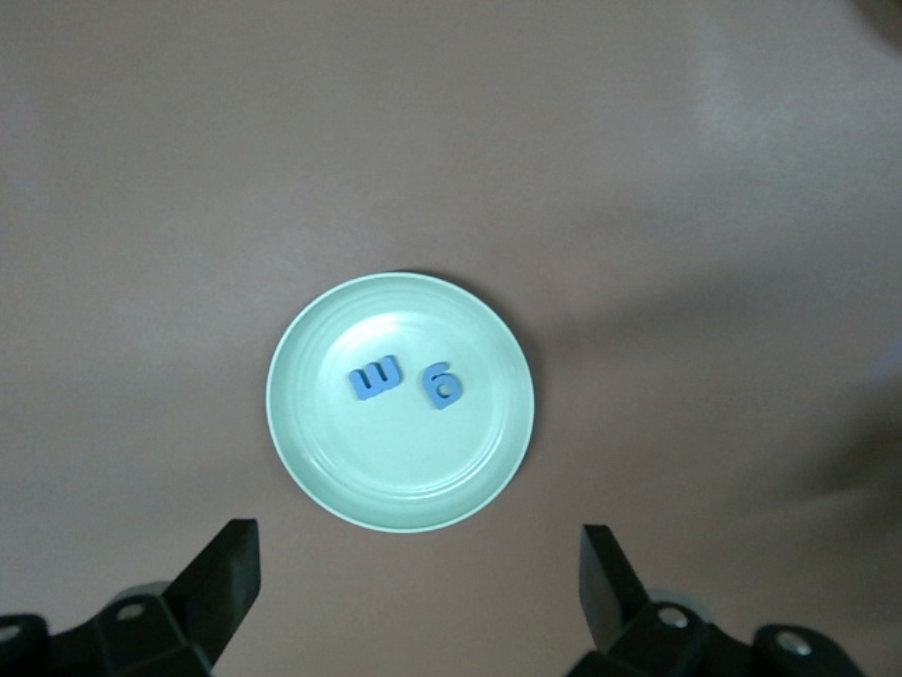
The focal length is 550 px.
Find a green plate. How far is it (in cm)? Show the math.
Pixel: (399, 387)
Endpoints: (267, 401), (533, 401)
Size in pixels = 533 - 267 = 266 px
True size: about 19.9 cm
Depth = focal length * true size / size in pixels = 550 * 19.9 / 266 = 41.1 cm
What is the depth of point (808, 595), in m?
0.44
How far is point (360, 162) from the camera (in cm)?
40.3
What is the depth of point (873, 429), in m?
0.42
